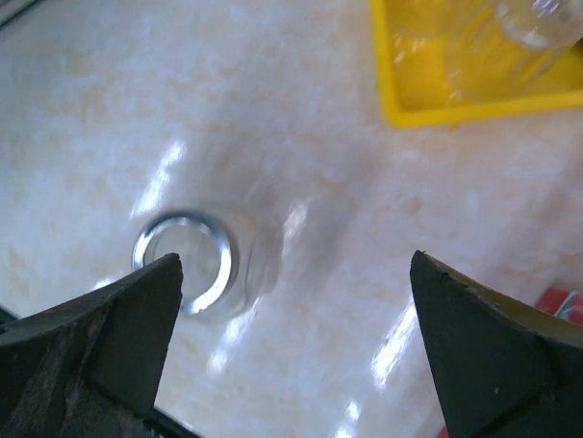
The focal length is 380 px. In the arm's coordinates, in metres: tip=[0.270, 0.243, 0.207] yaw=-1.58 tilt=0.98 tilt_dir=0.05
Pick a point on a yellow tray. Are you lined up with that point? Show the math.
Yellow tray: pixel (414, 84)
Spot straight below the gripper: (317, 254)
Error right in the image ≈ 0.087 m
Error up in the image ≈ 0.152 m
Image right, in the arm's axes = (cos(yaw), sin(yaw)) = (cos(-1.58), sin(-1.58)) = (-0.009, -1.000)
Image up, in the arm's axes = (-sin(yaw), cos(yaw)) = (1.000, -0.009)
Move = error right × image right + error up × image up = 0.087 × (-0.009, -1.000) + 0.152 × (1.000, -0.009) = (0.151, -0.088) m
New position = tip + move = (0.270, 0.243) + (0.151, -0.088) = (0.421, 0.155) m
Distance to move = √(0.151² + (-0.088)²) = 0.175 m
Lined up (within 0.02 m)? 0.175 ≥ 0.02, so no
